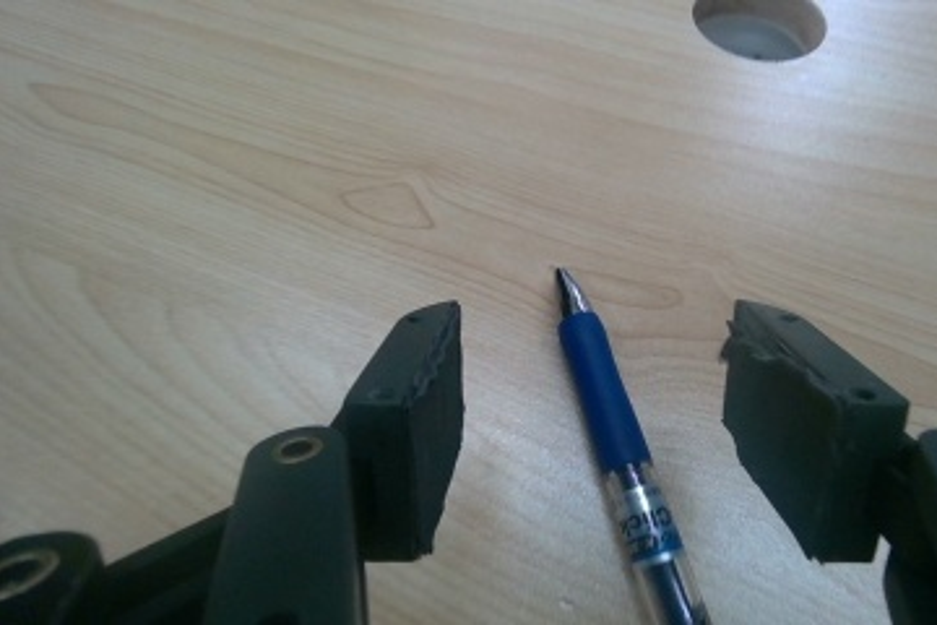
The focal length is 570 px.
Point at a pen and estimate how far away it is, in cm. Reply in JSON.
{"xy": [646, 529], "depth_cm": 11.8}
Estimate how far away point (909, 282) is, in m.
0.158
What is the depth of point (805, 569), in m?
0.123
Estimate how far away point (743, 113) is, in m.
0.189
